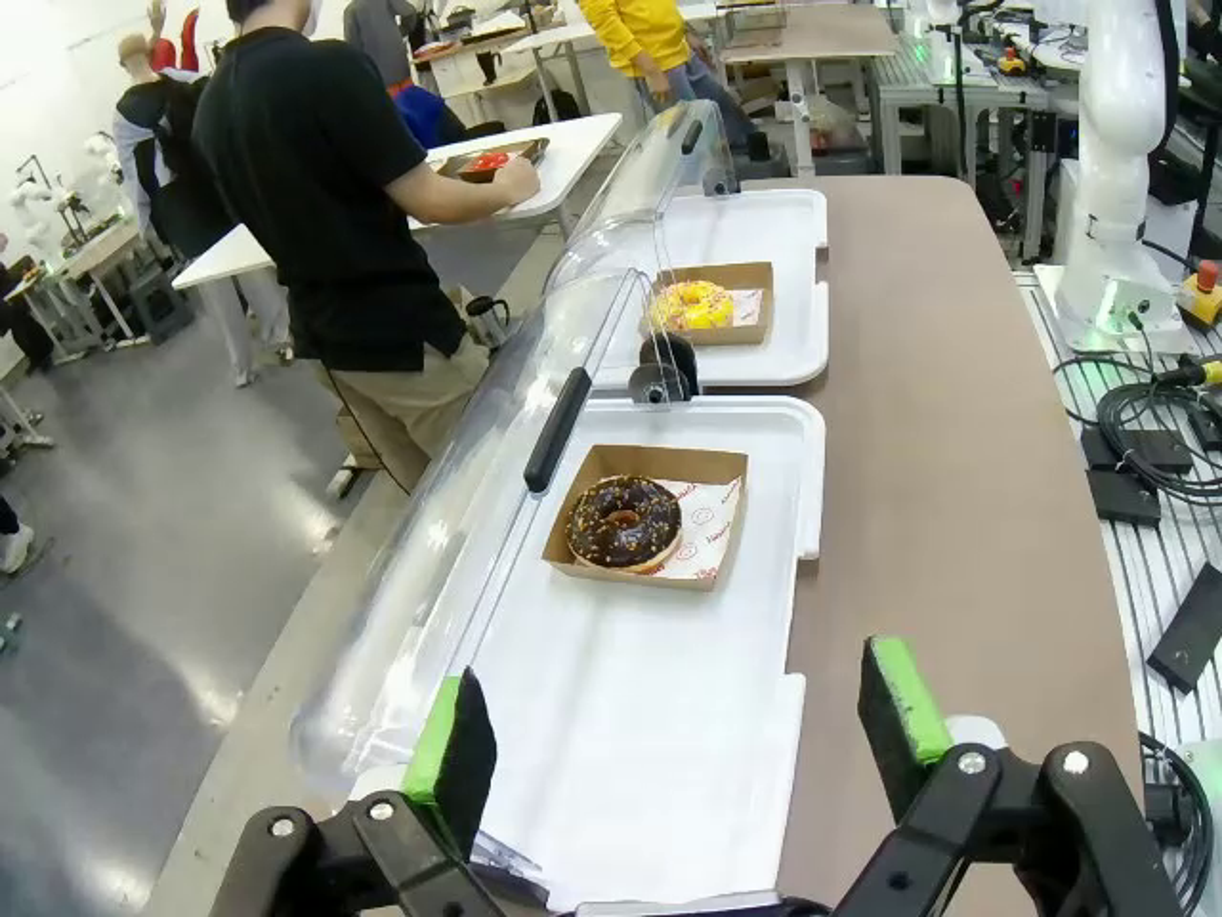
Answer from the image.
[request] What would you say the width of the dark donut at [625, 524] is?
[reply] ~3.5 inches
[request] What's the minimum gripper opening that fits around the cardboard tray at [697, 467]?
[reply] ~5.9 inches
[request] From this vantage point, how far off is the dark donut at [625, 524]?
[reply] ~21.6 inches
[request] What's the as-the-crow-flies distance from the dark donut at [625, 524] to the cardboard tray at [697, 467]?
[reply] ~3.4 inches
